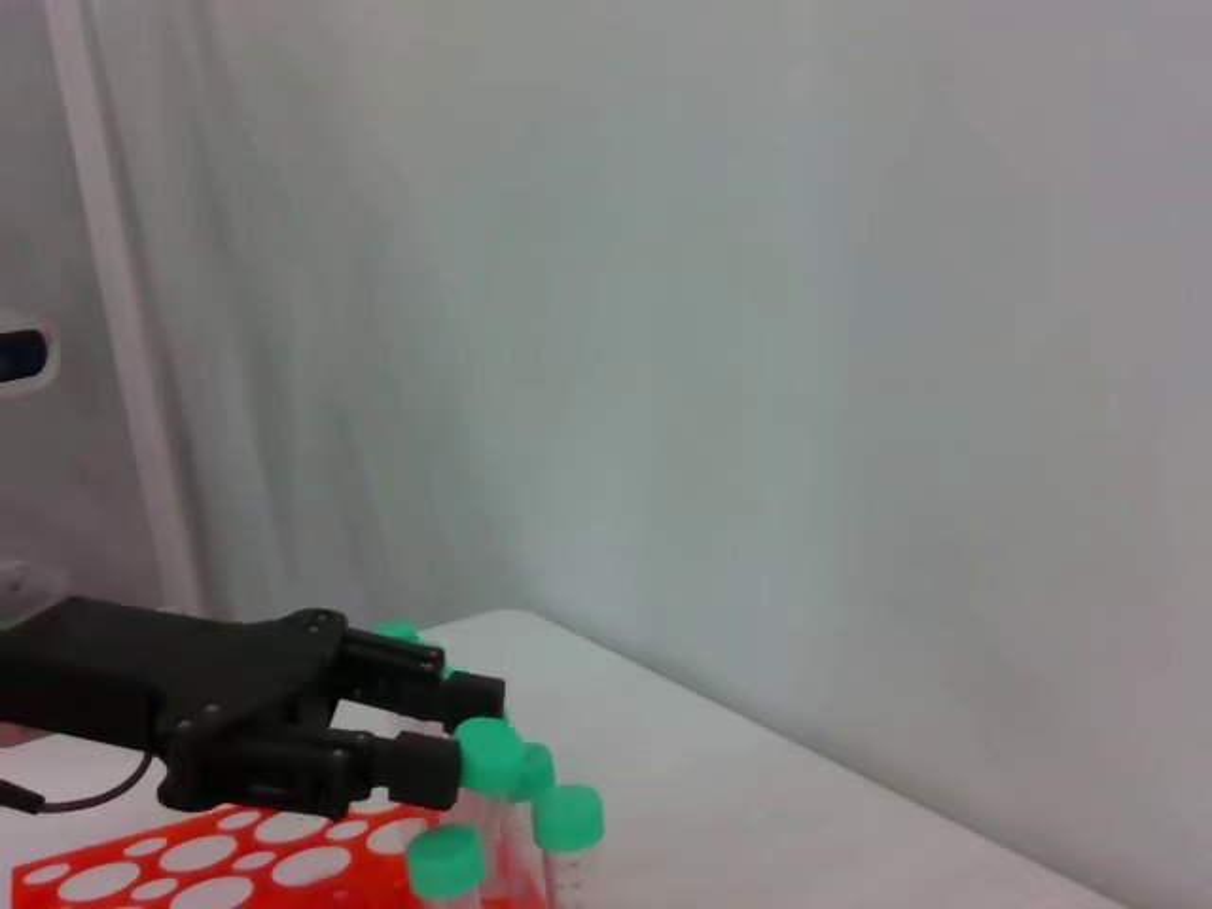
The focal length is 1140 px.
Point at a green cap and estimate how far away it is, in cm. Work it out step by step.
Pixel: (570, 824)
Edges: (533, 819), (603, 819)
Apparent span = 603 − 533 = 70 px
Real span ≈ 2.0 cm
Depth = focal length × real span ÷ apparent span = 1140 × 2.0 ÷ 70 = 32.6 cm
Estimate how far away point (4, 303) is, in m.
1.56
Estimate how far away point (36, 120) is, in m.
1.55
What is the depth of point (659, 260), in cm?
63.4
